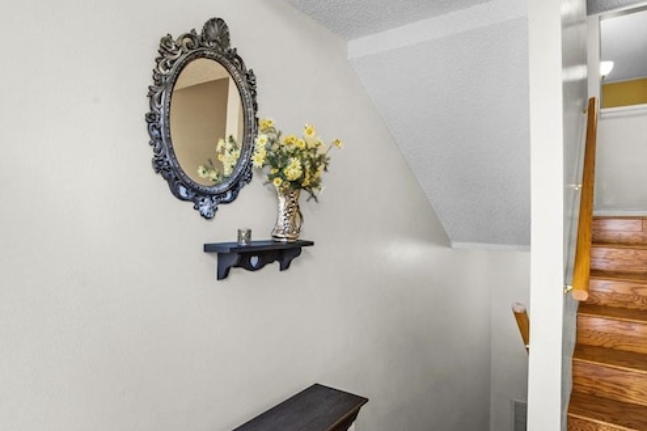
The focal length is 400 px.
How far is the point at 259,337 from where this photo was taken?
5.73 ft

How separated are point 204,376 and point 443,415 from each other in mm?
2478

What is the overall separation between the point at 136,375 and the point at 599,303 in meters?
2.47

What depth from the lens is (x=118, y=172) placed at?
129 centimetres

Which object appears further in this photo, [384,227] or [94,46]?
[384,227]

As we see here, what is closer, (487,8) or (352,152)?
(487,8)

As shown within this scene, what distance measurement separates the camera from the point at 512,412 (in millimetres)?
4116

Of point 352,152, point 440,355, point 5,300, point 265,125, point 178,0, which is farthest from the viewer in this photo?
point 440,355

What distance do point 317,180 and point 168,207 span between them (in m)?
0.61

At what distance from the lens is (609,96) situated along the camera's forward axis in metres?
3.77

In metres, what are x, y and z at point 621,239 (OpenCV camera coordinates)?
(2.12, 0.17, 2.66)

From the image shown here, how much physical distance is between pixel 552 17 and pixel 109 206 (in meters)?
1.87

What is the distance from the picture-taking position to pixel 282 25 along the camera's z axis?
1.84 m

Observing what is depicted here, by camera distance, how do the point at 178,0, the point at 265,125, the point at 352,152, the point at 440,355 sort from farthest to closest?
the point at 440,355 → the point at 352,152 → the point at 265,125 → the point at 178,0

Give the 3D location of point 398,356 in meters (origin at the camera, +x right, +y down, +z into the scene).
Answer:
(0.52, 0.96, 2.70)

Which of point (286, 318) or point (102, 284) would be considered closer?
point (102, 284)

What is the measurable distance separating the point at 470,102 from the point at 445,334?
200cm

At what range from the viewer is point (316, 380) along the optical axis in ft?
6.68

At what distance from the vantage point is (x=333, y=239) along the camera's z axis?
6.96ft

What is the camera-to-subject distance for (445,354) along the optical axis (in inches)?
130

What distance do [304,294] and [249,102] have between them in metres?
0.92

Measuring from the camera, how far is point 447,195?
2902mm

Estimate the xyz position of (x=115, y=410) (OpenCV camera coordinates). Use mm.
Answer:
(-627, 595, 1291)
